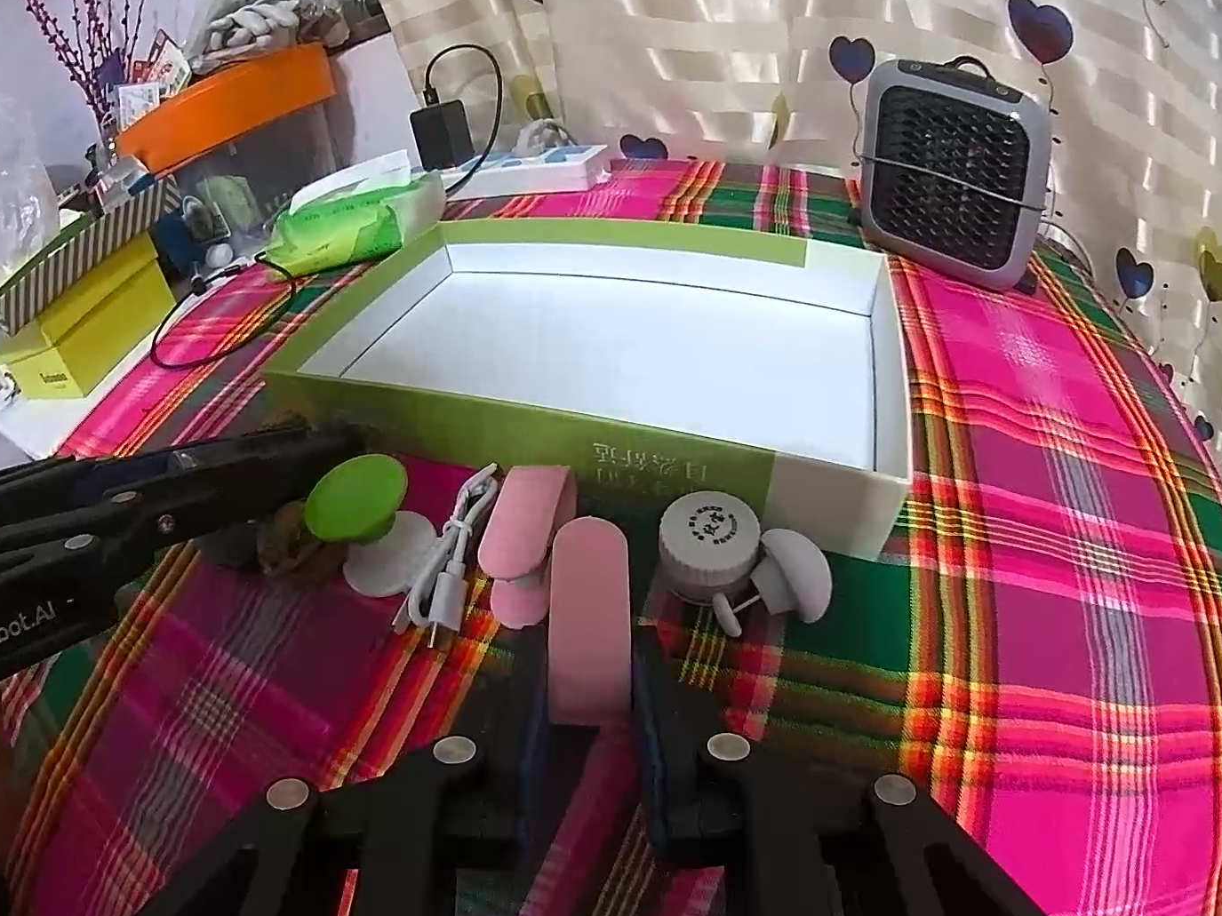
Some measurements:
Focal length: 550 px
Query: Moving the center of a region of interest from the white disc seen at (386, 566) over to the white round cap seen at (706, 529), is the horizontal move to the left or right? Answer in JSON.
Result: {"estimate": "right"}
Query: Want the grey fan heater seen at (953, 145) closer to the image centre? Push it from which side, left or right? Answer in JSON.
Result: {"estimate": "right"}
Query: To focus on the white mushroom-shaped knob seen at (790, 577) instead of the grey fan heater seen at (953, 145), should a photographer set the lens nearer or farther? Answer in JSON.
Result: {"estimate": "nearer"}
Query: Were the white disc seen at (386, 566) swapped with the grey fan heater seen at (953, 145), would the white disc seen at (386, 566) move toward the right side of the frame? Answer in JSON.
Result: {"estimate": "yes"}
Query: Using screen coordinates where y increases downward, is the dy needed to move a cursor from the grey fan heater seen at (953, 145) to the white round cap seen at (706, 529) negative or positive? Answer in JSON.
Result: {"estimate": "positive"}
